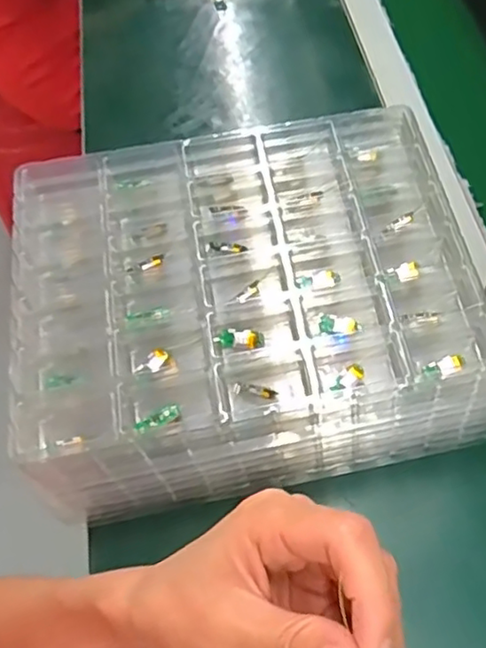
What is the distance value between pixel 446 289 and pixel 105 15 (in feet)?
1.94

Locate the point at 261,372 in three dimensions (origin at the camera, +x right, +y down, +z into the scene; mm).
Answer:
(14, 32, 399)

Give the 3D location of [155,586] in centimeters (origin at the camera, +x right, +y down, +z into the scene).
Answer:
(-3.2, 10.1, 23.9)

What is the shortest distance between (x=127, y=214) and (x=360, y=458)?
243 mm

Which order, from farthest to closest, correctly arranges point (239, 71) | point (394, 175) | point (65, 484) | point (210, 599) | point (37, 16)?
point (37, 16)
point (239, 71)
point (394, 175)
point (65, 484)
point (210, 599)

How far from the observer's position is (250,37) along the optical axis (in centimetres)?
72.7

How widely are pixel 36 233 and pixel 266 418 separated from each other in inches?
8.86

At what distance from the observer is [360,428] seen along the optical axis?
383 mm

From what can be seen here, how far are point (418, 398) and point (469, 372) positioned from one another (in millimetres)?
34

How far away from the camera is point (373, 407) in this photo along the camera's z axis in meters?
0.37

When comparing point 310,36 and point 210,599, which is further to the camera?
point 310,36

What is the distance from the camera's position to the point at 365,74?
2.142ft

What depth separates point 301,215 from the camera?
45.5cm

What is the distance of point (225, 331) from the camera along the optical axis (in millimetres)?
410

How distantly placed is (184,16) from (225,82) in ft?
0.46

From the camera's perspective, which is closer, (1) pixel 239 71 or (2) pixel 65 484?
(2) pixel 65 484

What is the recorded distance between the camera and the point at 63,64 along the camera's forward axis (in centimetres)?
101.9

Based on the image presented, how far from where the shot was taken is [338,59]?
2.182ft

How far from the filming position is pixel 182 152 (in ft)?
1.62

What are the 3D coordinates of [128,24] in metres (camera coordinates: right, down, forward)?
(-0.123, -0.339, 0.789)

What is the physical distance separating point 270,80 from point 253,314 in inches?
13.99

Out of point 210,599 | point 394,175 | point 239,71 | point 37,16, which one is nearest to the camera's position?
point 210,599

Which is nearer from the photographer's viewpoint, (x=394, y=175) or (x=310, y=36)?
(x=394, y=175)
